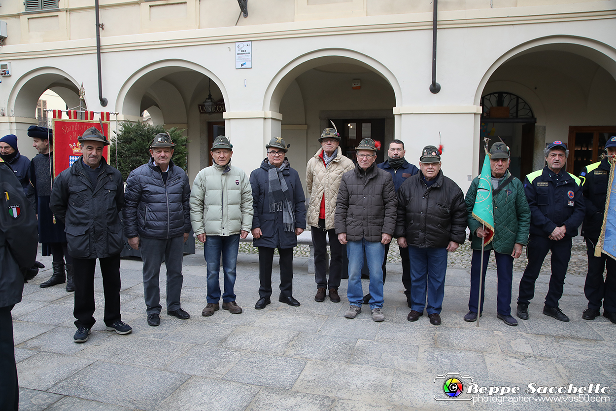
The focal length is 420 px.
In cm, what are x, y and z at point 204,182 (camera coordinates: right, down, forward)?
(-110, -24, 445)

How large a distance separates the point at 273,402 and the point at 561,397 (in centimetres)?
201

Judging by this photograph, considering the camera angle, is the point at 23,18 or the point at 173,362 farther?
the point at 23,18

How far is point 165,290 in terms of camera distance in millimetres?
5414

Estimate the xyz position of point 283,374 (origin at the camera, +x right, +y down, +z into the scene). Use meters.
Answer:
(-0.19, 1.30, 3.23)

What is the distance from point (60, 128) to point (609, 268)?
6.87 meters

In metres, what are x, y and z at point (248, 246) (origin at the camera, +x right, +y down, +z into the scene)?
(-1.15, 0.79, 8.10)

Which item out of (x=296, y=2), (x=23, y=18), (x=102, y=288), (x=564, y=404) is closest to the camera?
(x=564, y=404)

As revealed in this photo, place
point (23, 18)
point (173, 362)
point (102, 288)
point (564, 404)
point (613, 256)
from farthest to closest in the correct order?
point (23, 18) > point (102, 288) > point (613, 256) > point (173, 362) > point (564, 404)

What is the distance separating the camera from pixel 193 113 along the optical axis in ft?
46.3

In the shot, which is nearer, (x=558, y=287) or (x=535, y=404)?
(x=535, y=404)

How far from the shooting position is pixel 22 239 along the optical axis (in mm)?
2537

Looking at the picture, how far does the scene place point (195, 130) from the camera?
46.5ft

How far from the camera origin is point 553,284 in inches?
176

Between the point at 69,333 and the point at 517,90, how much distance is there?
11505mm

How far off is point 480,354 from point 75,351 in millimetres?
3513

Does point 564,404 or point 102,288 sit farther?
point 102,288

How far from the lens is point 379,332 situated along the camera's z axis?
408cm

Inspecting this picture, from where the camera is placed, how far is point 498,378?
3184mm

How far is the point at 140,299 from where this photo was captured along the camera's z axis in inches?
200

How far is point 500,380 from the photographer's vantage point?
3156 millimetres

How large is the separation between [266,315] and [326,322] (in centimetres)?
67

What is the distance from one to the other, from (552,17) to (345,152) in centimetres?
653
